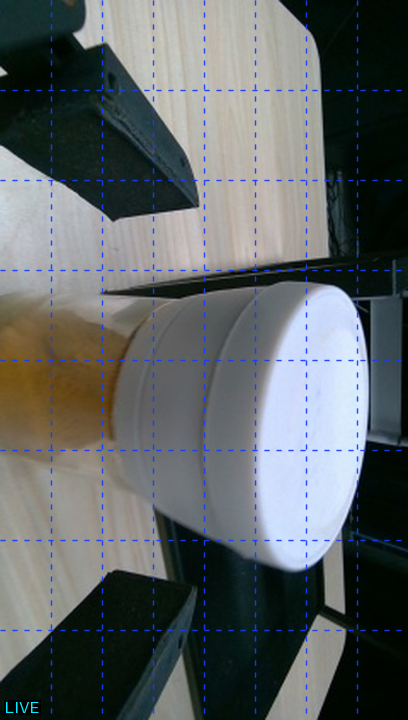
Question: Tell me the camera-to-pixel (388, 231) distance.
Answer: roughly 191.1 cm

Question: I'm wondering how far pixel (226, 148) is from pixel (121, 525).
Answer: roughly 26.9 cm

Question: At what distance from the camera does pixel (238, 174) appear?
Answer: roughly 28.4 cm

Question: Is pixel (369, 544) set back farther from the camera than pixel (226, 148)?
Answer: yes

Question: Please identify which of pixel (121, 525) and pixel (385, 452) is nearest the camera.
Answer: pixel (121, 525)

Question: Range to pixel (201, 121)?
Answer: roughly 24.6 cm

